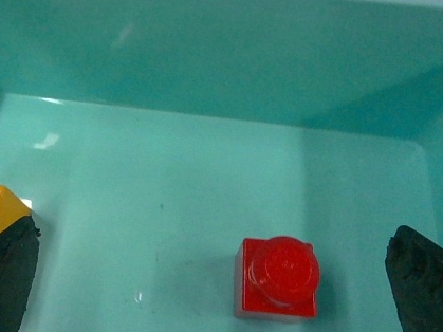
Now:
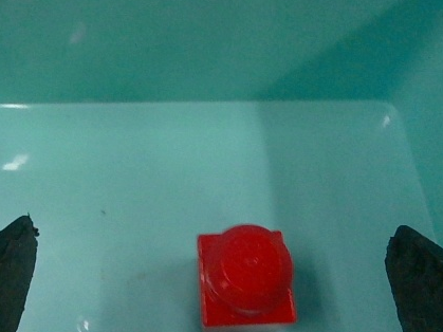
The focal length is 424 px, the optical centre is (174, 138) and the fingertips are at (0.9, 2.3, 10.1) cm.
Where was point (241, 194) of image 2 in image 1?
[280, 206]
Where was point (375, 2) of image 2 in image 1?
[416, 65]
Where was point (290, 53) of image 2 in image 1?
[335, 94]
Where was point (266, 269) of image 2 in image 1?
[299, 273]
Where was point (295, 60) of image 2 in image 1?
[339, 100]
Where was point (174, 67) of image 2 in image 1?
[234, 92]
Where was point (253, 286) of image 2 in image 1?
[287, 284]
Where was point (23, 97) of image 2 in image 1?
[100, 98]
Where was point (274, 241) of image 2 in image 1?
[307, 251]
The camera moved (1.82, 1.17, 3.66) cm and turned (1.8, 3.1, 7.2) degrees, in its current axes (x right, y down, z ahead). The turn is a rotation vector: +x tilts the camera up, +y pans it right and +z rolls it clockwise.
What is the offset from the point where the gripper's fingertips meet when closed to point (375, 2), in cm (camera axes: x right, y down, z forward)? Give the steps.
Match in image 1: (416, 65)
Lens distortion: small
With the camera's turn undone = (416, 65) rotated by (-1.8, -3.1, -7.2) degrees = (376, 53)
Shift in y = 53 - 2 = 51 px
Pixels from centre = 53 - 138 = -85 px
Depth = (focal length · move down - pixels from centre · move ahead) / shift = (424 · 1.17 - (-85) · 3.66) / 51 = (496.08 - (-311.1)) / 51 = 807.18 / 51 = 15.8 cm
Right of the camera = (x - centre x) · depth / focal length = (375 - 174) · 15.8 / 424 = 7.5 cm
Down from the camera = (y - centre y) · depth / focal length = (2 - 138) · 15.8 / 424 = -5.1 cm
Offset = (right, down, depth) - fingertips = (7.5, -5.1, 15.8) - (0.9, 2.3, 10.1) = (6.6, -7.4, 5.7) cm
Between the fingers? no
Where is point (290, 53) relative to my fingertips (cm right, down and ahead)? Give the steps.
Match in image 1: (335, 94)
Lens distortion: small
With the camera's turn undone = (335, 94) rotated by (-1.8, -3.1, -7.2) degrees = (303, 90)
Shift in y = 90 - 53 = 37 px
Pixels from centre = 90 - 138 = -48 px
Depth = (focal length · move down - pixels from centre · move ahead) / shift = (424 · 1.17 - (-48) · 3.66) / 37 = (496.08 - (-175.68)) / 37 = 671.76 / 37 = 18.2 cm
Right of the camera = (x - centre x) · depth / focal length = (290 - 174) · 18.2 / 424 = 5.0 cm
Down from the camera = (y - centre y) · depth / focal length = (53 - 138) · 18.2 / 424 = -3.6 cm
Offset = (right, down, depth) - fingertips = (5.0, -3.6, 18.2) - (0.9, 2.3, 10.1) = (4.1, -5.9, 8.1) cm
Between the fingers? no
